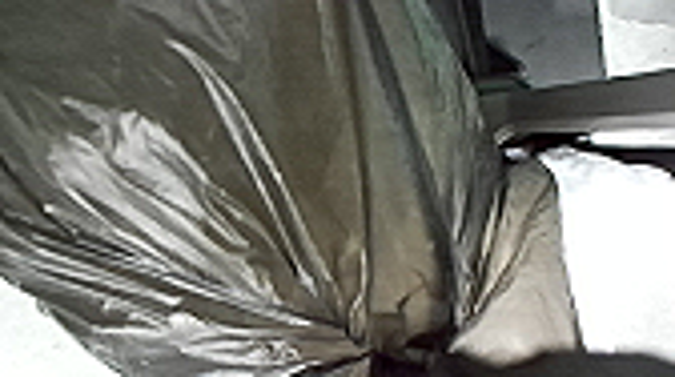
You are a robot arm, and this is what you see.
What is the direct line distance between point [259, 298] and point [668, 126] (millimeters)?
202 millimeters.
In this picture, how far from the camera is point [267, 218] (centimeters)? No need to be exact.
14 centimeters.
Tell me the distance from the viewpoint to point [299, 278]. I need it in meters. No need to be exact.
0.14 meters.
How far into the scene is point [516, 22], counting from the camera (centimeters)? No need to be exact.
48 centimeters.
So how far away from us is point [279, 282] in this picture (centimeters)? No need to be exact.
14 centimeters.
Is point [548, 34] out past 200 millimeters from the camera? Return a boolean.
True
